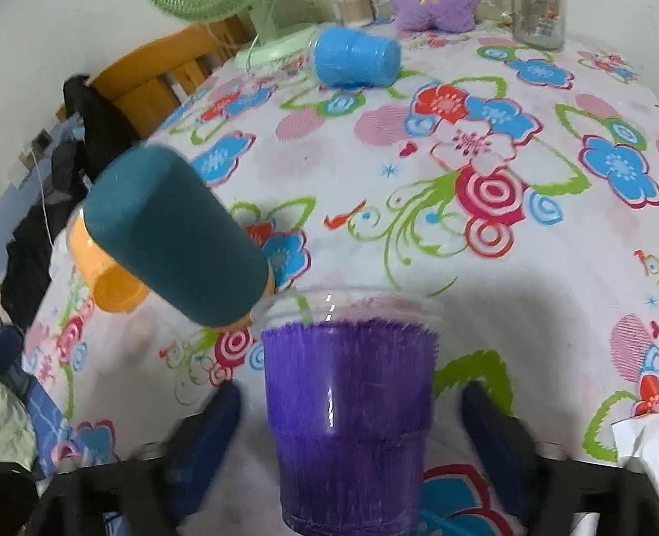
At what distance from the camera does the surface at (579, 474) appear (centimetres)? Reply in plain English.
Answer:
The surface at (579, 474) is at a depth of 4.9 cm.
Report the point-to-point distance between the surface at (93, 204) and the surface at (579, 474). Answer in centimetres. Reply in plain English.
Answer:
The surface at (93, 204) and the surface at (579, 474) are 19.8 cm apart.
How far away from the viewer does the surface at (136, 375) sit (centimetres)? Reply in plain English.
Answer:
In this image, the depth of the surface at (136, 375) is roughly 19.1 cm.
What margin of depth does the surface at (441, 114) have over the surface at (429, 237) (centimetres)? Reply in plain English.
Answer:
The depth of the surface at (441, 114) exceeds that of the surface at (429, 237) by 6.5 cm.
What is the depth separation between the surface at (93, 204) and the surface at (522, 114), the farther of the two (centimetres)? Reply in plain English.
Answer:
How much farther the surface at (522, 114) is than the surface at (93, 204) from the camera: 10.6 cm.
How much distance separates the camera from the surface at (88, 421) (centimetres)? Reply in plain English.
Answer:
Seen from the camera, the surface at (88, 421) lies at a depth of 18.3 cm.
